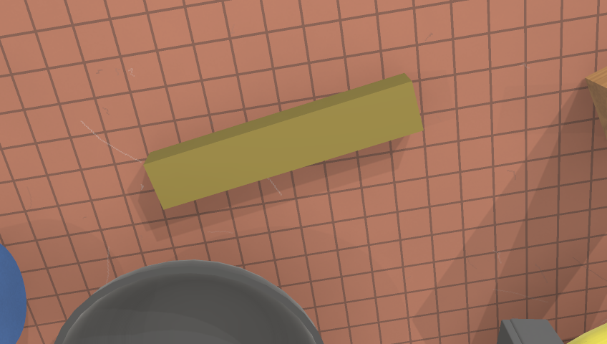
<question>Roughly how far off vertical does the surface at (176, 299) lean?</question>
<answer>About 90 degrees.</answer>
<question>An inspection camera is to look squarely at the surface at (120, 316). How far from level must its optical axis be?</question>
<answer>About 57 degrees.</answer>
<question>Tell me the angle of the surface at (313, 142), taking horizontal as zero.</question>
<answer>About 0 degrees.</answer>
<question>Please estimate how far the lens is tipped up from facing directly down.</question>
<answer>About 23 degrees.</answer>
